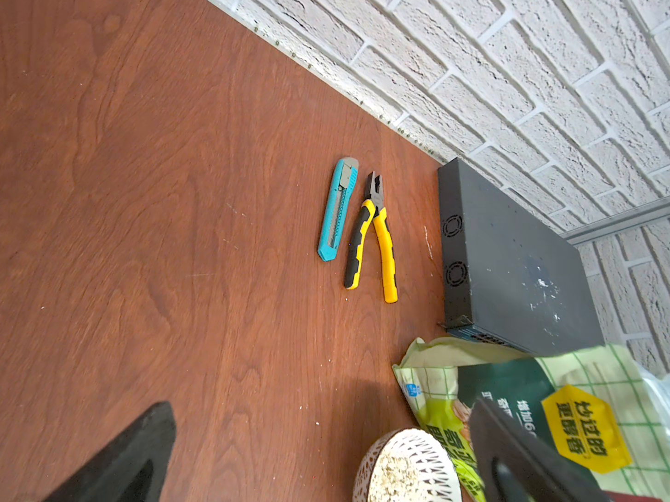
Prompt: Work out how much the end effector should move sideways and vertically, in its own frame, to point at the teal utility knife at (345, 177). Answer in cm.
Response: In the gripper frame, pointing the fingers straight at the teal utility knife at (345, 177) calls for a shift of 2.7 centimeters right and 3.5 centimeters down.

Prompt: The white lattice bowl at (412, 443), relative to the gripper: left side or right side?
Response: Easy: right.

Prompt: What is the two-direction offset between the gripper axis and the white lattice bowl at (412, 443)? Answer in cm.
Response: Move the gripper 8.5 centimeters right and 21.5 centimeters down.

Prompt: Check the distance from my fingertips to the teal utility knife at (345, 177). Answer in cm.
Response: That's about 34.1 centimeters.

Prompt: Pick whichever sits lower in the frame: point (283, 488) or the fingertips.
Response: In the frame, point (283, 488) appears lower than the fingertips.

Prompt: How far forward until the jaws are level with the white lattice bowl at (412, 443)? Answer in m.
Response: Something like 0.119 meters.

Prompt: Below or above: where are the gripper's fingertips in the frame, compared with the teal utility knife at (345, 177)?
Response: In the frame, the gripper's fingertips are below the teal utility knife at (345, 177).

